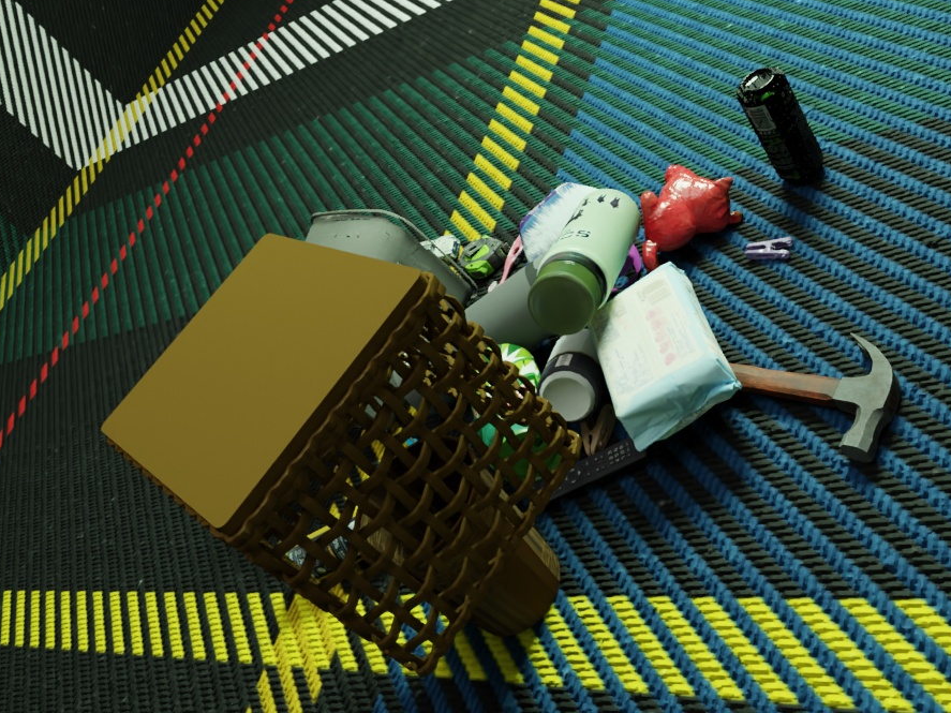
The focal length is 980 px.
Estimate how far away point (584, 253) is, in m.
0.980
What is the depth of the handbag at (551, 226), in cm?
118.7
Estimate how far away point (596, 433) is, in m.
0.992
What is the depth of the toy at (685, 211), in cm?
109.3
